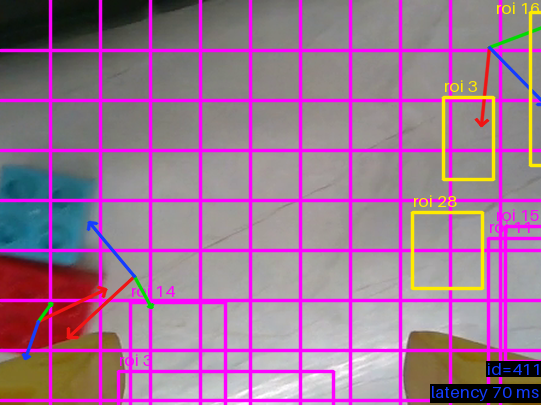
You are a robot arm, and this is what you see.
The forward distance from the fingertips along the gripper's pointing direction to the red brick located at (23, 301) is 6.7 centimeters.
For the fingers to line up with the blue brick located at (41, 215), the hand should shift 8.0 centimeters to the left.
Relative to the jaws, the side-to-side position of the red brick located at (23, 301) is 8.7 centimeters to the left.
